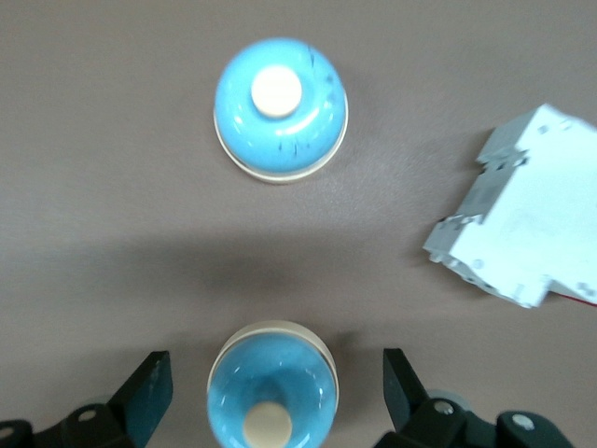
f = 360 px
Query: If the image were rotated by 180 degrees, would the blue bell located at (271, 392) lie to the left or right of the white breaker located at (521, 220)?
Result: Right.
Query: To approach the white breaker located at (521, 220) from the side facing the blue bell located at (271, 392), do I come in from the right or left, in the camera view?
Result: Left.
